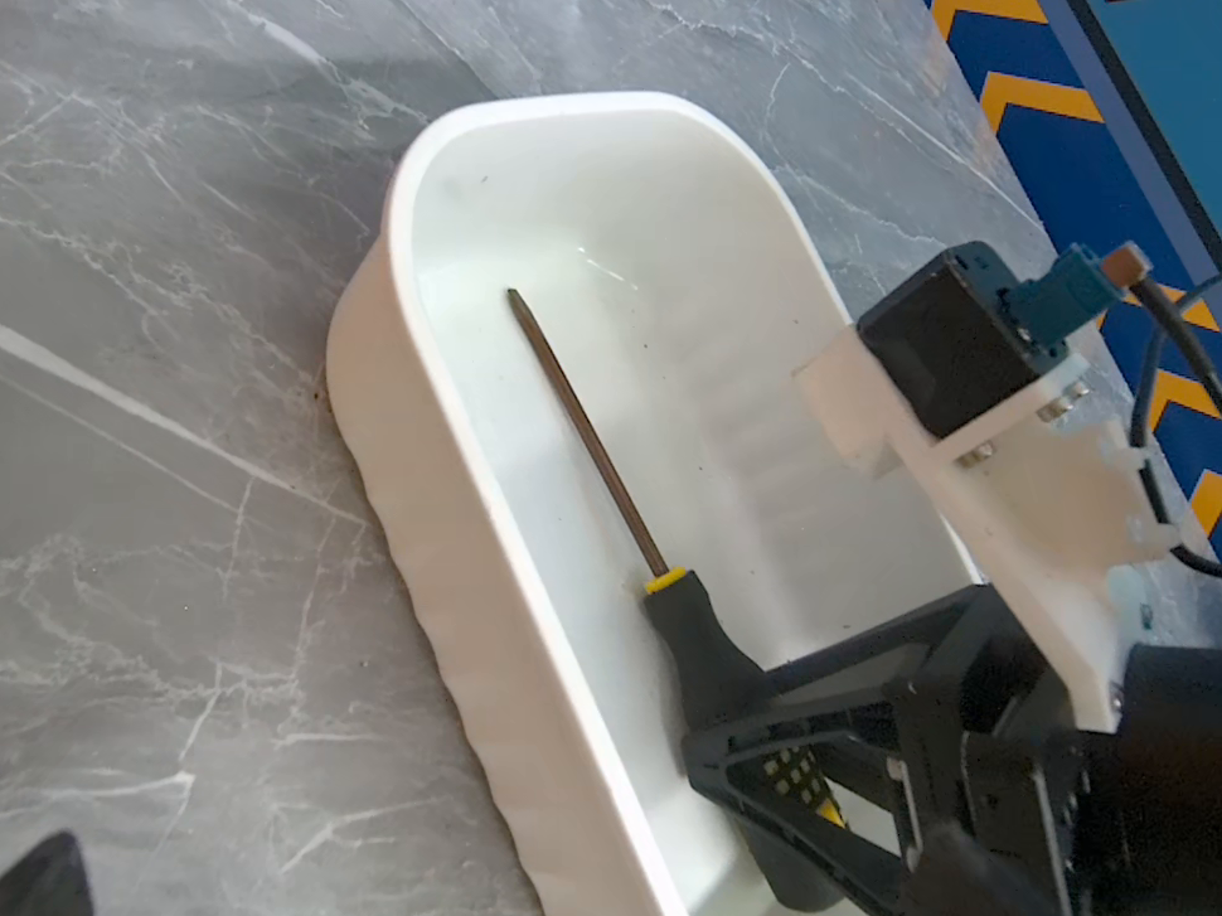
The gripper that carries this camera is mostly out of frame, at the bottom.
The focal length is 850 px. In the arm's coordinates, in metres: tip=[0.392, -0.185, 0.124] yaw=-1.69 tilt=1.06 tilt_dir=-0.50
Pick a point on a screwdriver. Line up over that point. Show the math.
Screwdriver: pixel (717, 678)
Spot straight below the gripper: (207, 883)
Offset right in the image ≈ 0.134 m
Offset up in the image ≈ 0.048 m
Image right, in the arm's axes = (cos(yaw), sin(yaw)) = (cos(-1.69), sin(-1.69)) = (-0.119, -0.993)
Image up, in the arm's axes = (-sin(yaw), cos(yaw)) = (0.993, -0.119)
Move = offset right · image right + offset up · image up = 0.134 · (-0.119, -0.993) + 0.048 · (0.993, -0.119) = (0.032, -0.139) m
Target = tip + move = (0.392, -0.185) + (0.032, -0.139) = (0.424, -0.324) m
Length of the move = √(0.032² + (-0.139)²) = 0.143 m
Lined up before moving (within 0.02 m)? 0.143 ≥ 0.02, so no
